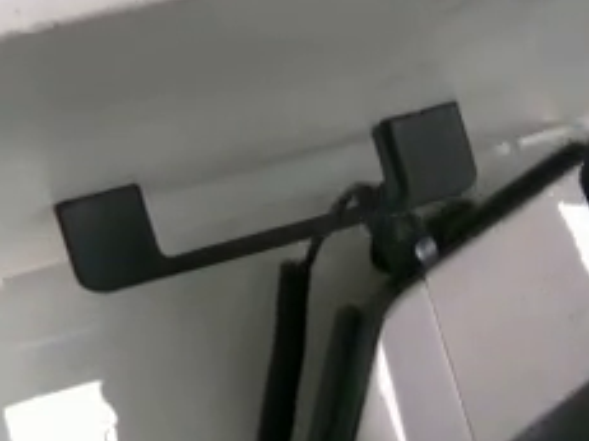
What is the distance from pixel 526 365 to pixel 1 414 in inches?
13.17

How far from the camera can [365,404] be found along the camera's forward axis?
39.3cm

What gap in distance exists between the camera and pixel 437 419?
39.4 cm

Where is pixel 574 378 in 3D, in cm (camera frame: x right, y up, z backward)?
(13.2, -7.6, -41.2)

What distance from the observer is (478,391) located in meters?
0.400

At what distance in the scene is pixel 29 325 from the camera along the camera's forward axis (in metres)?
0.541

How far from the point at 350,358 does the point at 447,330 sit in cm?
4.7

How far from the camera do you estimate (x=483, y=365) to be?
403 millimetres

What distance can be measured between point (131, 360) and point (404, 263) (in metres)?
0.229

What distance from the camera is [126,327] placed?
558mm

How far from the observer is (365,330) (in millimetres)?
403

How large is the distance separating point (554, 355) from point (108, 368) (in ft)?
0.949

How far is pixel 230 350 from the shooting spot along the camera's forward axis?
0.577m

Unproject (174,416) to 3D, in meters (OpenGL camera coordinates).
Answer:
(-0.084, -0.135, -0.564)
